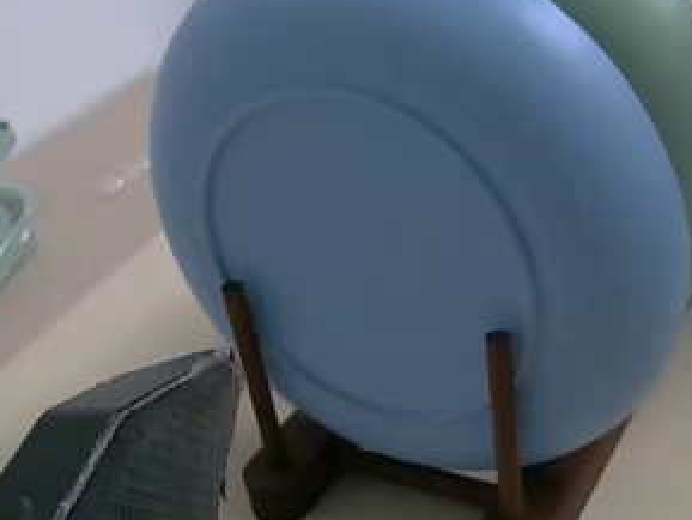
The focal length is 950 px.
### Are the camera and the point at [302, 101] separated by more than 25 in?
no

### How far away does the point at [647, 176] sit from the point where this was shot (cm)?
roughly 25 cm

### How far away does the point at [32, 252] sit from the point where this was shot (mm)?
roughly 606 mm

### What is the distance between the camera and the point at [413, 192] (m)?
roughly 0.27 m

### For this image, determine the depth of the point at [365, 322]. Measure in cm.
roughly 30 cm

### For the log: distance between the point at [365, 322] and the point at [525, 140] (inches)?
roughly 4 in

